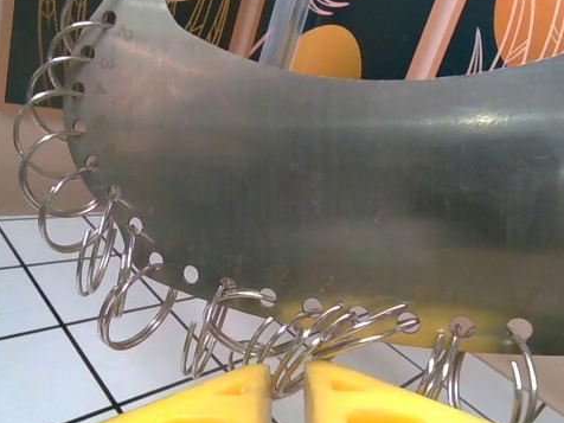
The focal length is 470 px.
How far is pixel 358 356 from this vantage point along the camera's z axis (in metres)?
0.49

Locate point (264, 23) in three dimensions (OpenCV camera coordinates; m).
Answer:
(-0.028, -0.307, 0.763)

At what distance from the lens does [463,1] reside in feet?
1.94

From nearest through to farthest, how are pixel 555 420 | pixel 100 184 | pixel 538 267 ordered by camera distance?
1. pixel 538 267
2. pixel 100 184
3. pixel 555 420

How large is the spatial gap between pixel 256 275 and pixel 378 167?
3.4 cm

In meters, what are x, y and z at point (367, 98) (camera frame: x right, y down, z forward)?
(0.016, -0.021, 0.089)

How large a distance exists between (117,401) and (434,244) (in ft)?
1.05

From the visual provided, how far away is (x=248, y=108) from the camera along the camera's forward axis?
0.10 meters

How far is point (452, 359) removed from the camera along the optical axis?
8.9 cm

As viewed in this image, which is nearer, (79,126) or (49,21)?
(79,126)

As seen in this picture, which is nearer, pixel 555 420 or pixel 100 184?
pixel 100 184

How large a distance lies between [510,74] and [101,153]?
0.282 feet

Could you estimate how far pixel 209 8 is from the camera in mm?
686

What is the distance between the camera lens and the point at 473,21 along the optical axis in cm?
58.7

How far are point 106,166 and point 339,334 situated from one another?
6.4 centimetres

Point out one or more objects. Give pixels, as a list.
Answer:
- small wire rings (138, 305)
- large thin silvery metal keyring (398, 186)

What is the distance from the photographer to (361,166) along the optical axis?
0.09 metres

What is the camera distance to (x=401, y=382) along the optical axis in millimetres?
467
